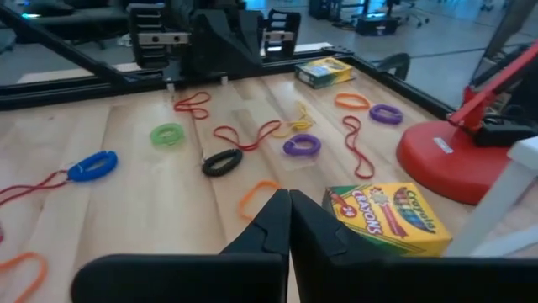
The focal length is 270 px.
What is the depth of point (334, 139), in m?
0.404
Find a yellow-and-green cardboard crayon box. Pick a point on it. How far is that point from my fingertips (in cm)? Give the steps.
Where the fingertips would meet: pixel (293, 199), depth ≈ 10.9 cm
Yellow-and-green cardboard crayon box: pixel (325, 71), depth ≈ 55.0 cm
Ahead = object depth - fingertip depth = 55.0 - 10.9 = 44.1 cm
Right of the fingertips ≈ 10.7 cm
Down from the fingertips ≈ -18.1 cm
Total distance = √(ahead² + right² + down²) = √(44.1² + 10.7² + (-18.1)²) = 48.9 cm
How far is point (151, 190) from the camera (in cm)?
32.1
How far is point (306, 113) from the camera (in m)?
0.466
